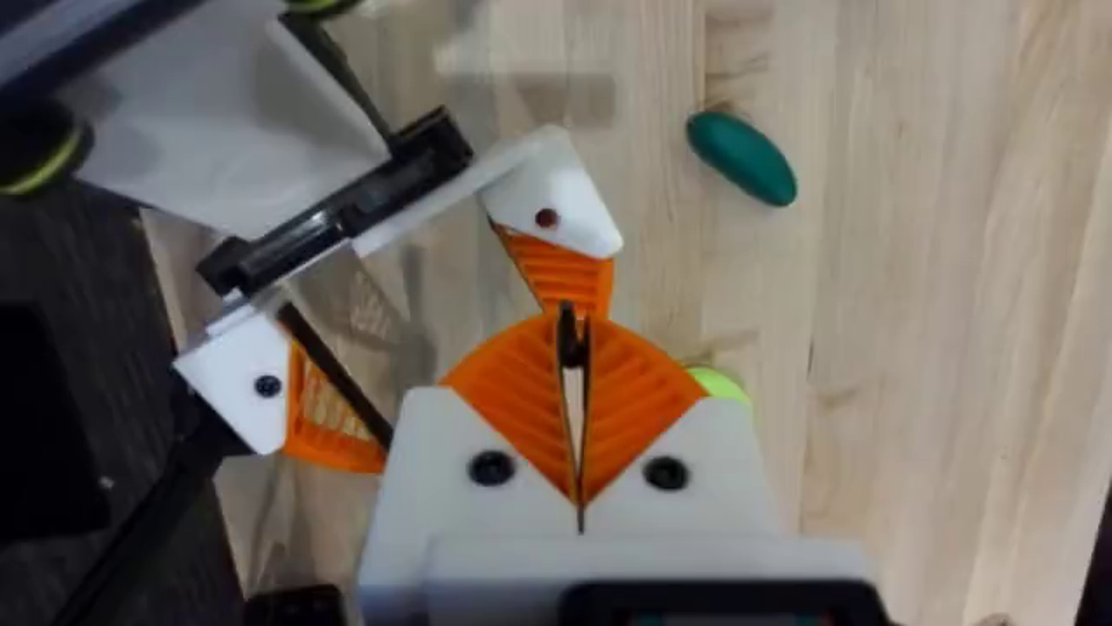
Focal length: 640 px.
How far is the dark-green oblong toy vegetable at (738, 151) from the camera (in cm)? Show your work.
True size ≈ 9.0 cm
Opposite edges: (689, 116), (796, 193)
Size in pixels = √((796 - 689)² + (193 - 116)²) = 132 px
Depth = focal length · true size / size in pixels = 640 · 9.0 / 132 = 43.6 cm
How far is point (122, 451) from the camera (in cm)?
132.3
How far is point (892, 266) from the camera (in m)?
0.49
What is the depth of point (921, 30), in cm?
43.4
